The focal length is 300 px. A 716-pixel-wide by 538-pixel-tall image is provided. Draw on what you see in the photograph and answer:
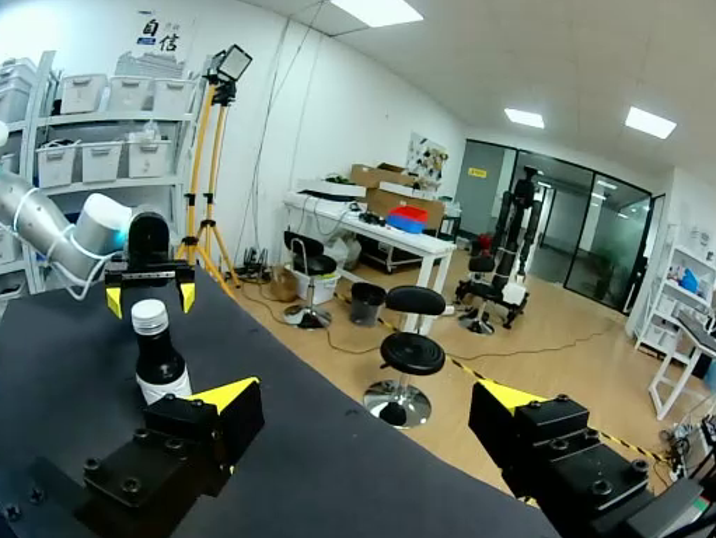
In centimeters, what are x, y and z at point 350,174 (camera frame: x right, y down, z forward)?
(-8.5, -108.6, 327.2)

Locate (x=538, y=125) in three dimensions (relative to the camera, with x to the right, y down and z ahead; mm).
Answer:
(2797, -2309, 3606)

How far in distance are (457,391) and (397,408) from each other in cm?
47.2

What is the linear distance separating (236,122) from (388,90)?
213.7 cm

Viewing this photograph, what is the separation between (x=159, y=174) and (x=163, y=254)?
1.56m

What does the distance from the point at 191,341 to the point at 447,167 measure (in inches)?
214.63

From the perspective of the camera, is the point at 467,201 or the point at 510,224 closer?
the point at 510,224

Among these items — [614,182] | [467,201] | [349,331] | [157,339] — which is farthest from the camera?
[467,201]

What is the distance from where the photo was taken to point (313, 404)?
1.386 feet

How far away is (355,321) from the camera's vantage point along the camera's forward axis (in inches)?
87.98

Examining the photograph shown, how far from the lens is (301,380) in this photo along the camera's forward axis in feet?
1.54

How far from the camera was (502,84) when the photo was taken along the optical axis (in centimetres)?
277.6

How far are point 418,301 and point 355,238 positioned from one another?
82.95 inches

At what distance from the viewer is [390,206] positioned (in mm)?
3171

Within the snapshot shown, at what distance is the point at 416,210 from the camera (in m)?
2.18

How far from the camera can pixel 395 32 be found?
2.20 meters

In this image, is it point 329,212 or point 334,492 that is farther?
point 329,212

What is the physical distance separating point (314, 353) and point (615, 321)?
14.669 feet

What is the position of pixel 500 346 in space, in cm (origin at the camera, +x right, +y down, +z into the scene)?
(120.1, 64.6, 221.6)

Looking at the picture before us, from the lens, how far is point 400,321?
7.749 ft

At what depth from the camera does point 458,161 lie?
538.5cm

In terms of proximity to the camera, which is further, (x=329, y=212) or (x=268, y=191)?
(x=268, y=191)

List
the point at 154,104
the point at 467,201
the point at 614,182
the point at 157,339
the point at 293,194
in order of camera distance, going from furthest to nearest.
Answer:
the point at 467,201, the point at 614,182, the point at 293,194, the point at 154,104, the point at 157,339
